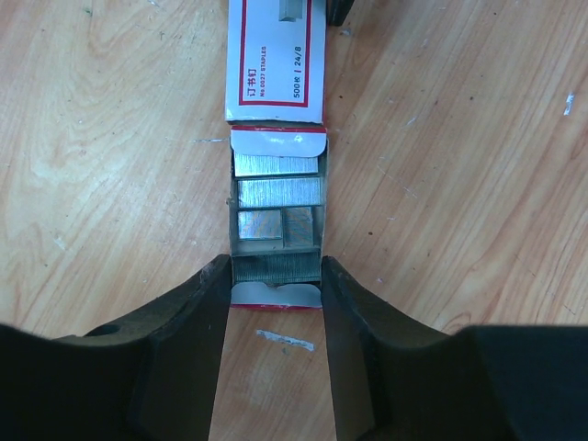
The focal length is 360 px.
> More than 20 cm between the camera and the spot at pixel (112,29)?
no
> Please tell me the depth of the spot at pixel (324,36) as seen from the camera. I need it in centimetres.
It's roughly 13.6 cm from the lens.
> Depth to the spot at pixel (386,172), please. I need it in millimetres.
Maybe 152 mm.
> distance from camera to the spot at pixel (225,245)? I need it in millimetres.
About 154 mm from the camera.
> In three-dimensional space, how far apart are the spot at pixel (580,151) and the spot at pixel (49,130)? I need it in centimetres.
roughly 22.7 cm
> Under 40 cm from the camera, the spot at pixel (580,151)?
yes
